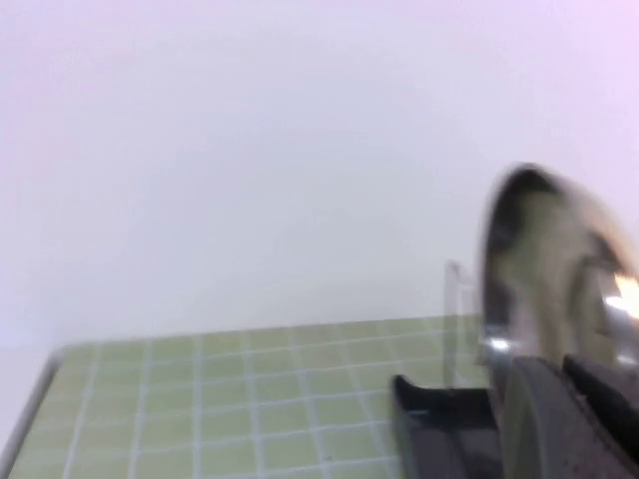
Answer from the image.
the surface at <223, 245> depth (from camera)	586 mm.
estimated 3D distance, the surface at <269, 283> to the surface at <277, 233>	60 mm.
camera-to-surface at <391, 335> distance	635 mm.
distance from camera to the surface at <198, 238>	579 mm.
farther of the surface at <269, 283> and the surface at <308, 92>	The surface at <269, 283>.
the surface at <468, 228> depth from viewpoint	606 mm.
